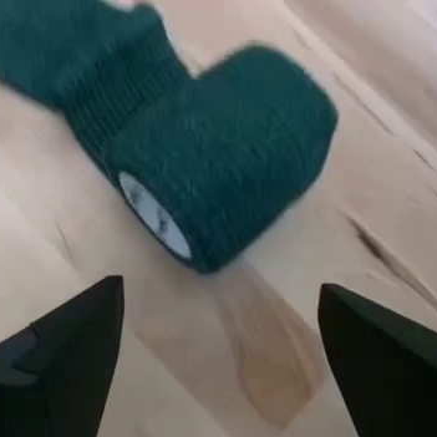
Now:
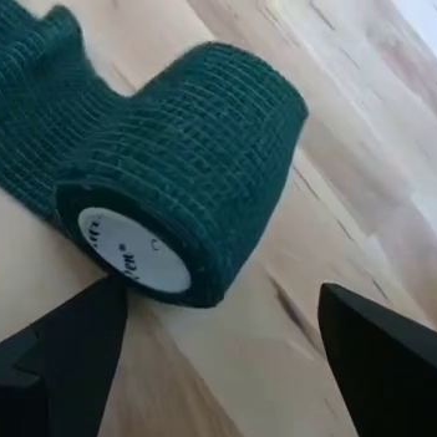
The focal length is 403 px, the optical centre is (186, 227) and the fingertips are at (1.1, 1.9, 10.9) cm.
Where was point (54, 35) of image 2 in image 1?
[138, 25]
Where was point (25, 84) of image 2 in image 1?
[115, 65]
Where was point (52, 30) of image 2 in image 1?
[137, 21]
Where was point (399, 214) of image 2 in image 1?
out of view
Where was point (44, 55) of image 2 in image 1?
[128, 42]
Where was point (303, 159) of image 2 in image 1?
[369, 94]
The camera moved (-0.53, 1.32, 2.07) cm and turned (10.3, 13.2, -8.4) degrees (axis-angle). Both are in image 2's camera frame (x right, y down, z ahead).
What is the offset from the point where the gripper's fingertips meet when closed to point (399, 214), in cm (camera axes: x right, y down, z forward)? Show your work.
Match in image 1: out of view, so can't triangulate
Estimated depth ≈ 16.4 cm
Right of the camera = (x − centre x) × depth ÷ focal length = (399 − 186) × 16.4 ÷ 403 = 8.7 cm
Down from the camera = (y − centre y) × depth ÷ focal length = (214 − 227) × 16.4 ÷ 403 = -0.5 cm
From the fingertips = (right, down, depth) − fingertips = (8.7, -0.5, 16.4) − (1.1, 1.9, 10.9) = (7.6, -2.4, 5.5) cm
If I closed now, would that point be between the fingertips? no
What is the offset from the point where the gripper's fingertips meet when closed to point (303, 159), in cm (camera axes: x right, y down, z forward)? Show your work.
Match in image 1: (369, 94)
Lens distortion: small
Without the rotation = (369, 94) rotated by (-10.3, -13.2, 8.4) degrees = (272, 196)
Shift in y = 196 − 159 = 37 px
Pixels from centre = 196 − 227 = -31 px
Depth = (focal length × move down − pixels from centre × move ahead) ÷ shift = (403 × 1.32 − (-31) × 2.07) ÷ 37 = (531.96 − (-64.17)) ÷ 37 = 596.13 ÷ 37 = 16.1 cm
Right of the camera = (x − centre x) × depth ÷ focal length = (303 − 186) × 16.1 ÷ 403 = 4.7 cm
Down from the camera = (y − centre y) × depth ÷ focal length = (159 − 227) × 16.1 ÷ 403 = -2.7 cm
From the fingertips = (right, down, depth) − fingertips = (4.7, -2.7, 16.1) − (1.1, 1.9, 10.9) = (3.6, -4.6, 5.2) cm
If I closed now, would that point be between the fingertips? no
